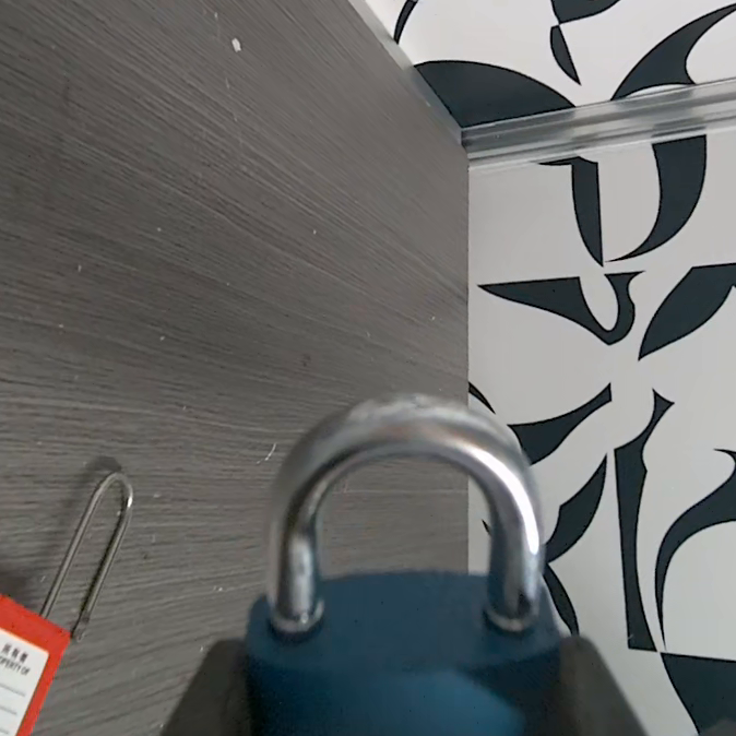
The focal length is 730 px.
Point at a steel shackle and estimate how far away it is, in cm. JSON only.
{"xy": [400, 425], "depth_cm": 7.8}
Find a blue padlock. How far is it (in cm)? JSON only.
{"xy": [400, 666], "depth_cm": 8.3}
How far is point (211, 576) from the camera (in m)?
0.353
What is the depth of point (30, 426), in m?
0.269
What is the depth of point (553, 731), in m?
0.085
